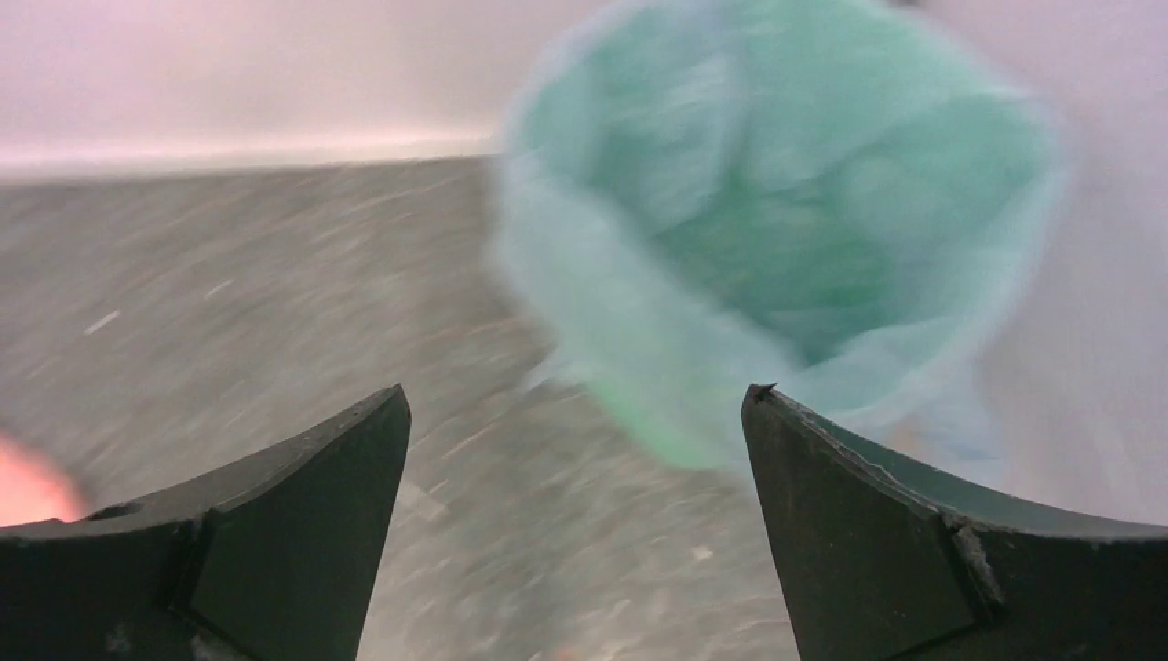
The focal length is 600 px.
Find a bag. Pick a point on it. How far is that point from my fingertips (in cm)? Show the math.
Where the fingertips would meet: pixel (574, 399), depth ≈ 15.0 cm
Bag: pixel (780, 178), depth ≈ 37.5 cm
Forward = object depth - fingertip depth = 37.5 - 15.0 = 22.5 cm
Right of the fingertips ≈ 12.7 cm
Down from the fingertips ≈ -11.4 cm
Straight-line distance = sqrt(forward^2 + right^2 + down^2) = sqrt(22.5^2 + 12.7^2 + (-11.4)^2) = 28.2 cm
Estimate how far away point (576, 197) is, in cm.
25.0
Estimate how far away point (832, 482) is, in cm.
9.7
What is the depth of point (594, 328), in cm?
25.6
